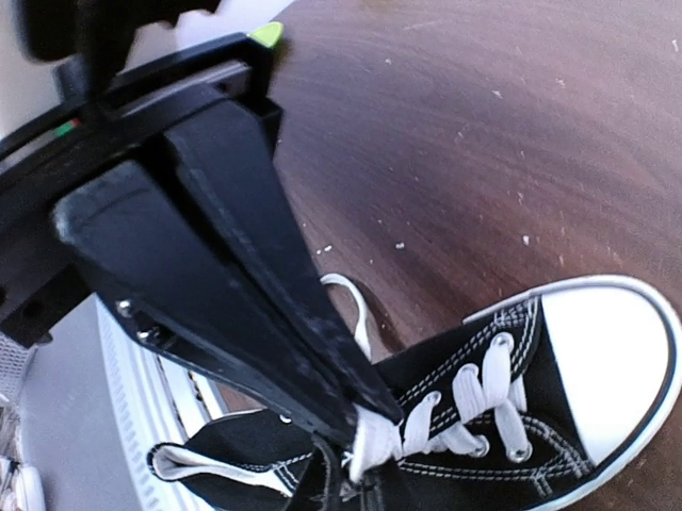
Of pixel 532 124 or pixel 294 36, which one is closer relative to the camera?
pixel 532 124

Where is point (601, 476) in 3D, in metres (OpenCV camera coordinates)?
(0.091, 0.080, 0.090)

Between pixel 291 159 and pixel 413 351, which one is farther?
pixel 291 159

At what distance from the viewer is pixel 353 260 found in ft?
0.727

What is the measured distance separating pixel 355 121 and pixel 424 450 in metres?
0.244

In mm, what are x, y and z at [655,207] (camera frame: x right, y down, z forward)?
(161, -24, 139)

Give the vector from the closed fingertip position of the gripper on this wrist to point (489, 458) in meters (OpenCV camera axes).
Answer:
(0.051, 0.021, 0.018)

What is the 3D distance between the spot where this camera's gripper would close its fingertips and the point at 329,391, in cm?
3.7

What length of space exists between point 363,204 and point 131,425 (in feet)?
0.898

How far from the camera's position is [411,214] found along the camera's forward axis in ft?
0.705

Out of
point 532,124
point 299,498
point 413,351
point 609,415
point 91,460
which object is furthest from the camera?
point 91,460

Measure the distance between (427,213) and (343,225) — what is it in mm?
58

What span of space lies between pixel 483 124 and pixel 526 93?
0.135 feet

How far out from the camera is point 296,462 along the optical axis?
0.133 meters

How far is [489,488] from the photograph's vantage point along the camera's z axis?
0.107 metres

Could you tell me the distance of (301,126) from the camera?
317mm

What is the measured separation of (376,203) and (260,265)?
175mm

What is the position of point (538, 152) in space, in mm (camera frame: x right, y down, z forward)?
(114, -59, 188)

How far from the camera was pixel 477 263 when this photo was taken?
0.181 m

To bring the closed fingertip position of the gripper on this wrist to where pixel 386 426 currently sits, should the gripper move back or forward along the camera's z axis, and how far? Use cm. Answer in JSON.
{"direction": "back", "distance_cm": 1.8}

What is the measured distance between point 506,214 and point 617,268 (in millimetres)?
67

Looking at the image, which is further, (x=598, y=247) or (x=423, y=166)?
(x=423, y=166)

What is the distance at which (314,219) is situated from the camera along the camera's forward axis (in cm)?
25.3

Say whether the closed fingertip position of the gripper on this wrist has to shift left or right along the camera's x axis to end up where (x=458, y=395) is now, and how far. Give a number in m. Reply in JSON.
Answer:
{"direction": "right", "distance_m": 0.037}

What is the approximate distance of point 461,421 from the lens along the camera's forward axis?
0.111m

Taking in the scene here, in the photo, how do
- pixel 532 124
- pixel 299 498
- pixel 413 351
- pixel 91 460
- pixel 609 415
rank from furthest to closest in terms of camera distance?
pixel 91 460, pixel 532 124, pixel 413 351, pixel 609 415, pixel 299 498

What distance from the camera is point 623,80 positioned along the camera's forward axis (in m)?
0.173
